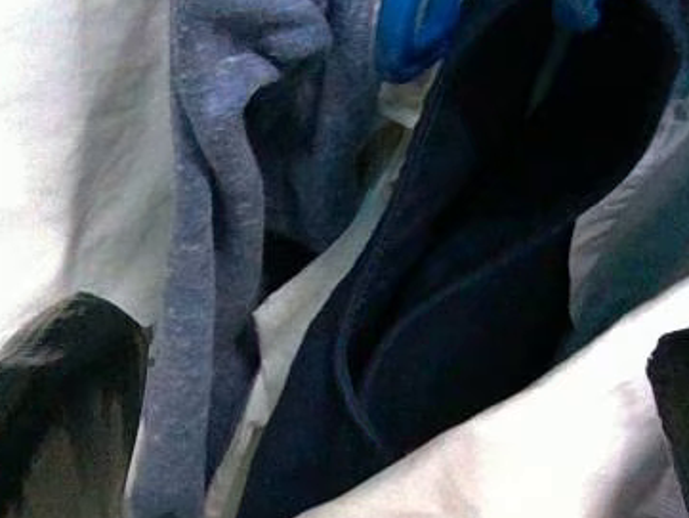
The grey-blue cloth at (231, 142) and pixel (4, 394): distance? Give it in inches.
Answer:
Approximately 4.9 inches.
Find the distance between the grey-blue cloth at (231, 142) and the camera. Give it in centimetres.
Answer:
Depth: 18.7 centimetres.
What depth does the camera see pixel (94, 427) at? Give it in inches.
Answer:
Approximately 3.2 inches.
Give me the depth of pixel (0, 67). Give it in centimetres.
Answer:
Around 25.4 centimetres.
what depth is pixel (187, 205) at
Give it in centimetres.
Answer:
Its depth is about 20.7 centimetres.
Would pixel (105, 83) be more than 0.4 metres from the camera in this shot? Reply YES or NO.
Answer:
NO.
